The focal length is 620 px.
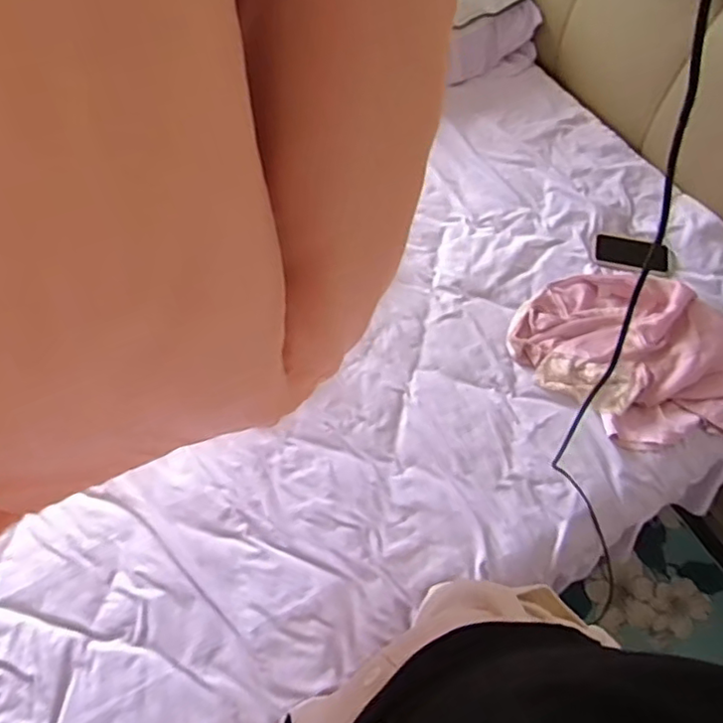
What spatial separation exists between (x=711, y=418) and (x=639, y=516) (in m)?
0.204

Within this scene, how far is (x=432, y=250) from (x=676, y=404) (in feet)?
1.713

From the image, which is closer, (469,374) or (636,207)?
(469,374)

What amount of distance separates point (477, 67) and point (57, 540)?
1272 mm

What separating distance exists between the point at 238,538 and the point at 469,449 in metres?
0.383

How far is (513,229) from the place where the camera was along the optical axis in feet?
4.040

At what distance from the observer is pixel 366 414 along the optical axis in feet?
3.428

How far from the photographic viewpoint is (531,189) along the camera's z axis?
1.286 meters

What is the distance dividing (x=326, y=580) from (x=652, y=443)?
0.576 metres

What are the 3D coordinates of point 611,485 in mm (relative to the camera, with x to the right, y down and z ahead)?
(404, 200, 992)

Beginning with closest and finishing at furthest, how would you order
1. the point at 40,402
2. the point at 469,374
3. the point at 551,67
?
1. the point at 40,402
2. the point at 469,374
3. the point at 551,67

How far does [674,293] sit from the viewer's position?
109.3 cm

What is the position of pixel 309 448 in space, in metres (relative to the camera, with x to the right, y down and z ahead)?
(-0.084, 0.140, 1.007)

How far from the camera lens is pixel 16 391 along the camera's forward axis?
1.313 ft

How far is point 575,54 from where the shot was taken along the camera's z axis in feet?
4.483

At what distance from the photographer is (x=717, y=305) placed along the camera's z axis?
3.851ft

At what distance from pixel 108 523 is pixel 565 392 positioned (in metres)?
0.757

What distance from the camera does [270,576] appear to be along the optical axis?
914 mm

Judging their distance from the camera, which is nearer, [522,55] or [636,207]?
[636,207]

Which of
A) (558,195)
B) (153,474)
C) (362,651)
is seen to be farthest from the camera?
(558,195)

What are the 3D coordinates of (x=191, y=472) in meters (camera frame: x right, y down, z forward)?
(-0.266, 0.173, 0.984)

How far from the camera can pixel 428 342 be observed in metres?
1.111

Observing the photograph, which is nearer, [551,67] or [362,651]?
[362,651]
